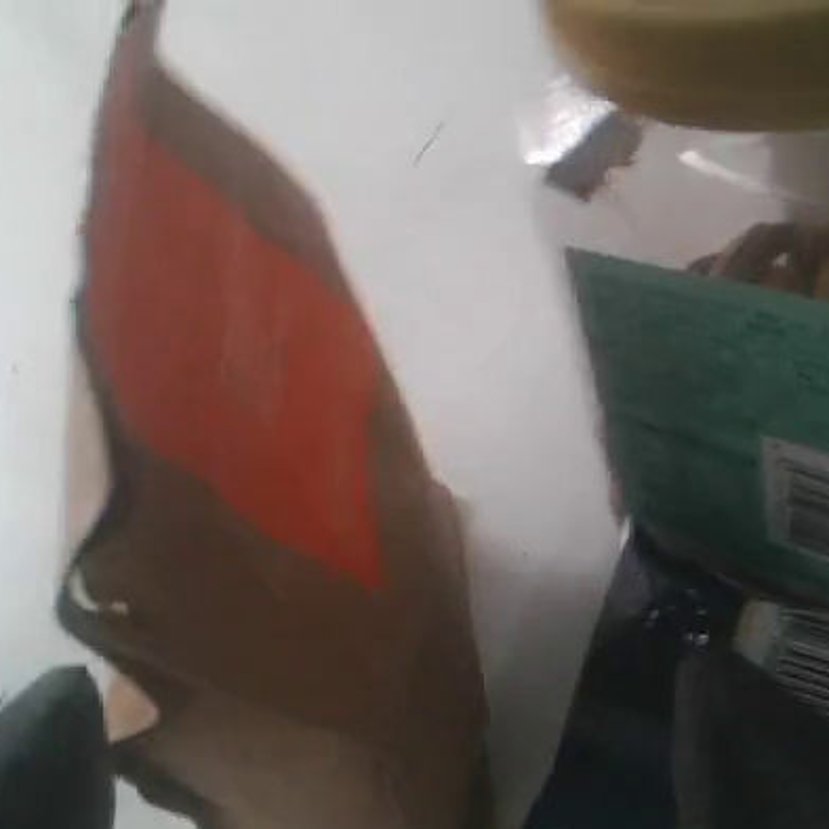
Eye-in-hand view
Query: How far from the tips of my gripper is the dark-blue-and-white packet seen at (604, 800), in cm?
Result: ~11.3 cm.
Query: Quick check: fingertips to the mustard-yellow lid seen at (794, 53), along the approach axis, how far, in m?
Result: ~0.052 m.
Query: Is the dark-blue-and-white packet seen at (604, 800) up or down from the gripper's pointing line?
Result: Down.
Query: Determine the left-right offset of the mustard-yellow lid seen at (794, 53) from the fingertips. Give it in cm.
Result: Right: 5.7 cm.
